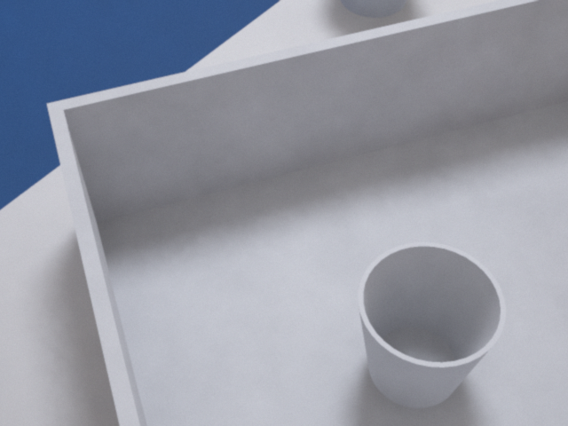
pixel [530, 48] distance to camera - 61 centimeters
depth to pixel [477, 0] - 77 centimeters
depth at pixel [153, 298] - 56 centimeters
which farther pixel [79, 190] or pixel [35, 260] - pixel [35, 260]
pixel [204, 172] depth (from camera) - 60 centimeters
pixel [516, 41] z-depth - 60 centimeters
